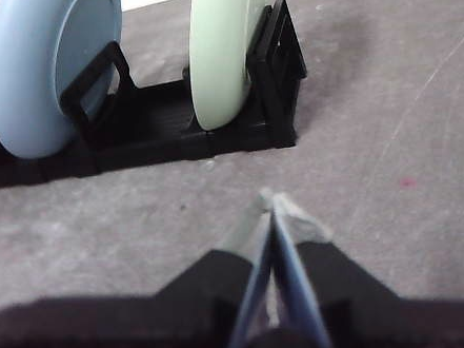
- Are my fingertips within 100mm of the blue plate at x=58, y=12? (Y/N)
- N
